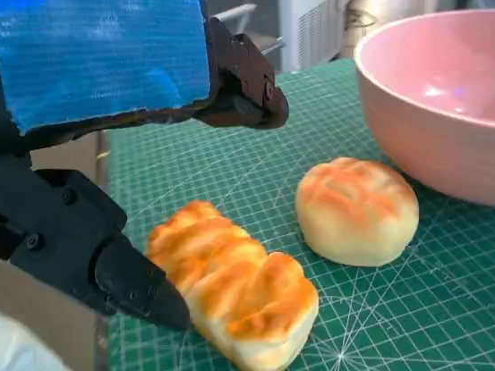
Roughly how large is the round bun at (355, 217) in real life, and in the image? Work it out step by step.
Physical size ≈ 7.1 cm
Opposite edges: (347, 265), (365, 160)
Apparent size = √((365 − 347)² + (265 − 160)²) = 107 px
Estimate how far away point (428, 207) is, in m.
0.26
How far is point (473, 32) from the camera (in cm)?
29.9
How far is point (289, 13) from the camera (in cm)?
144.0
